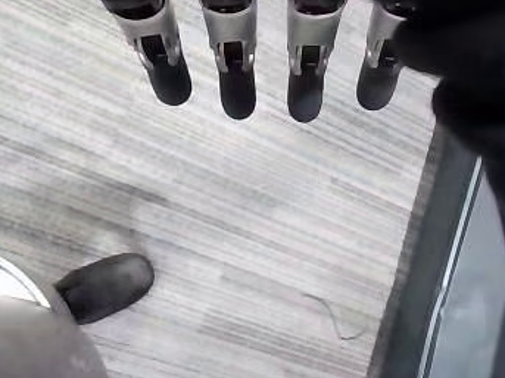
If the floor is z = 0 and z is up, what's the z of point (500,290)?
About 12.6 centimetres

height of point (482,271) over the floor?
About 12.7 centimetres

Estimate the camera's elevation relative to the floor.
About 62.1 centimetres

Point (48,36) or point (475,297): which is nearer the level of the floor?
Point (48,36)

